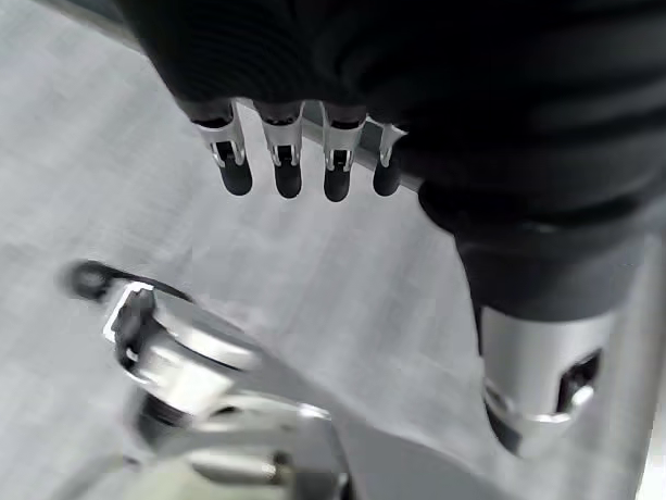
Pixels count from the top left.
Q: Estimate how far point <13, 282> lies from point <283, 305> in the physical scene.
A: 17.0 inches
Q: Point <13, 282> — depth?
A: 21.7 inches
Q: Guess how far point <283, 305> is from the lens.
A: 24.0 inches
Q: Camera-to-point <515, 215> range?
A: 2.2 inches
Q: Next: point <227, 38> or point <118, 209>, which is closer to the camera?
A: point <227, 38>
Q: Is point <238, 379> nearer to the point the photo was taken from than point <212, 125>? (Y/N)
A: N
